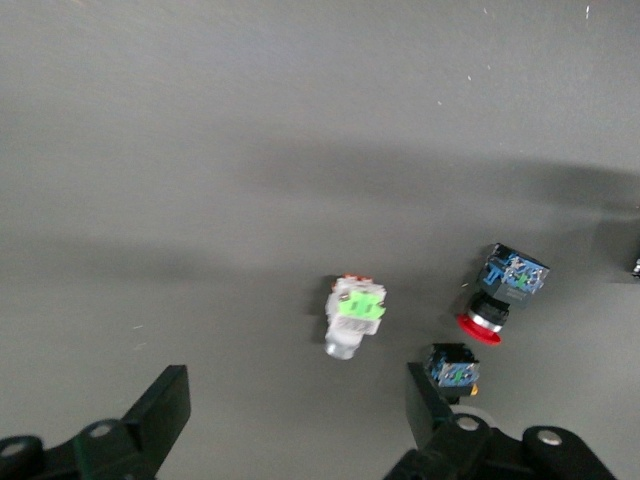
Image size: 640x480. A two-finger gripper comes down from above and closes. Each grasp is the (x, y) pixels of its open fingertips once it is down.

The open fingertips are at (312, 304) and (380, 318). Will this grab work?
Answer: Yes

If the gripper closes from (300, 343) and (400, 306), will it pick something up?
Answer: Yes

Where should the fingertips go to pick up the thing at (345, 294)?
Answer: [[304, 281], [395, 319]]

